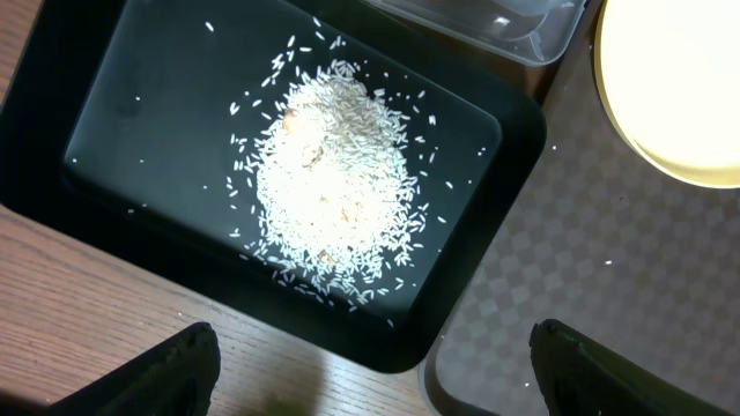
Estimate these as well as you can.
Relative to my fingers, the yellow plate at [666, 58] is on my right.
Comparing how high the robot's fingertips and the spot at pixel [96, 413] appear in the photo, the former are higher.
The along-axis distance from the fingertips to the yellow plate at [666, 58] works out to 19.5 centimeters.
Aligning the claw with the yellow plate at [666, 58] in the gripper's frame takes 19.5 centimeters right and 5.4 centimeters up.
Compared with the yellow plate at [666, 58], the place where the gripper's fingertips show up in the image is lower.
